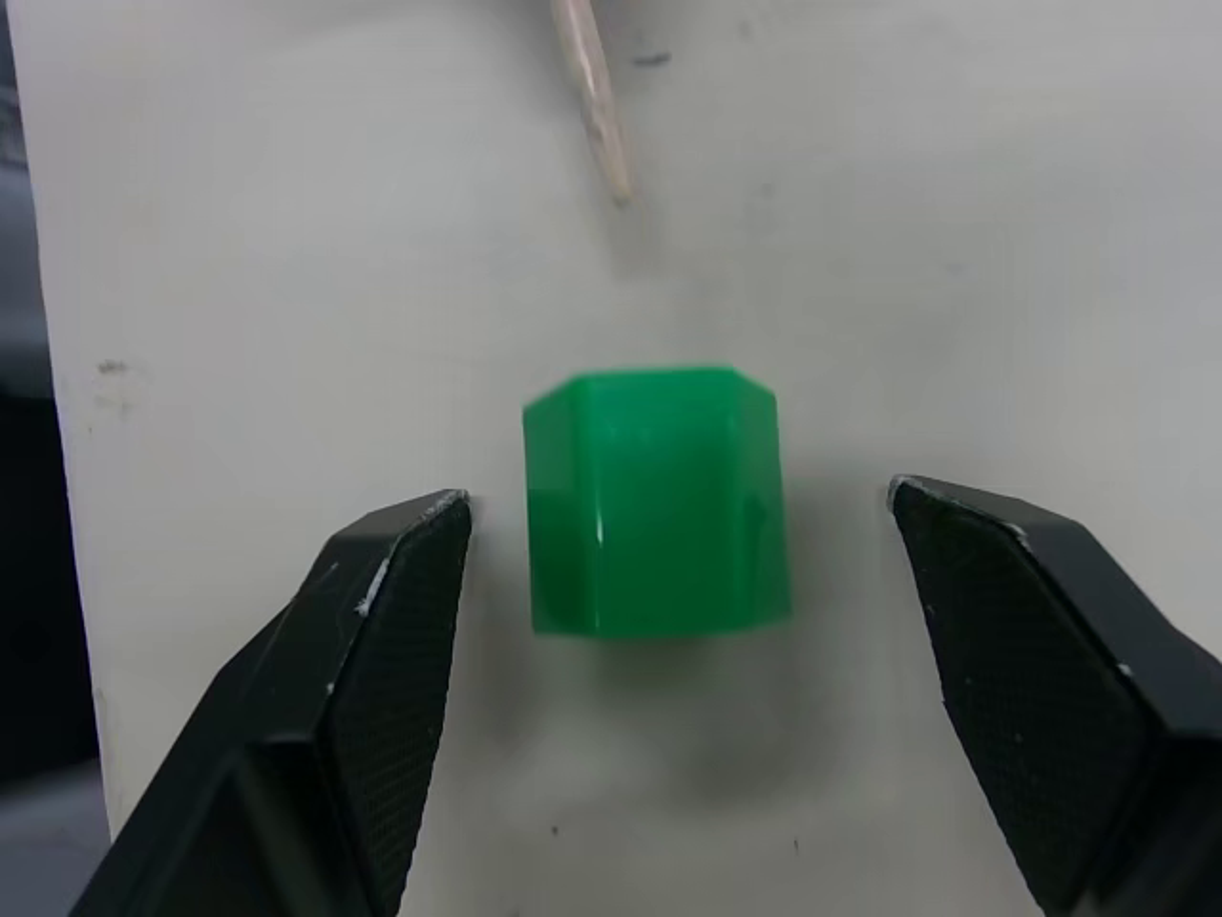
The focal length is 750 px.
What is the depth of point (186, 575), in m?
0.107
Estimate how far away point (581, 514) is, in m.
0.081
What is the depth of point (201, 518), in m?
0.108
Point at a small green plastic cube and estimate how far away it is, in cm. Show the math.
Position in the image: (657, 499)
Edges: (650, 368), (662, 637)
Apparent span = √((662 - 650)² + (637 - 368)²) = 269 px
Actual span ≈ 2.9 cm
Distance = focal length × actual span / apparent span = 750 × 2.9 / 269 = 8.1 cm
